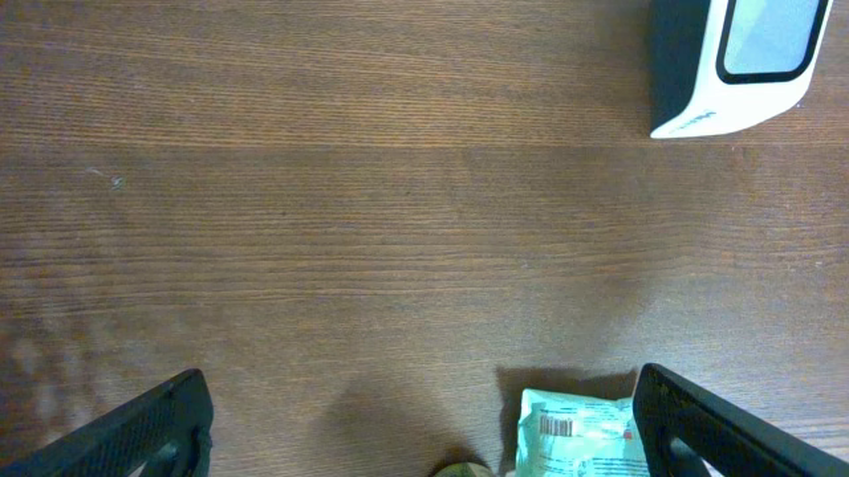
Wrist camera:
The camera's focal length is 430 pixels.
Measure the sideways offset of the white packet from the jaws. Give it in centimeters. Answer: Around 11 centimeters right.
Give me the range from the camera to the white packet. Give it in centimeters. Answer: I'd estimate 31 centimeters.
vertical distance from gripper axis to the white packet (gripper frame)? Give it in centimeters. Answer: That's 19 centimeters down, gripper frame.
